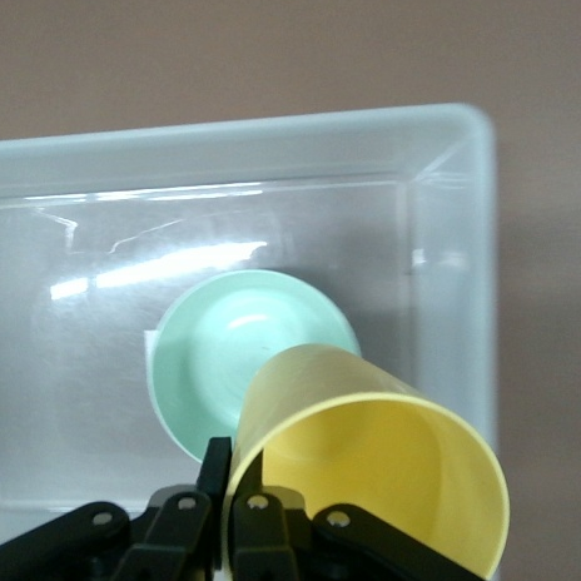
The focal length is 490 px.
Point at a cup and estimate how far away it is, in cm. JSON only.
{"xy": [367, 478], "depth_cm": 19.7}
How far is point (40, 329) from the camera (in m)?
0.33
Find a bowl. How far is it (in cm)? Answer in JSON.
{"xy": [223, 359], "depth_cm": 32.1}
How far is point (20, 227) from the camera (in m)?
0.32
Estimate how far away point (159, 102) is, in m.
0.31
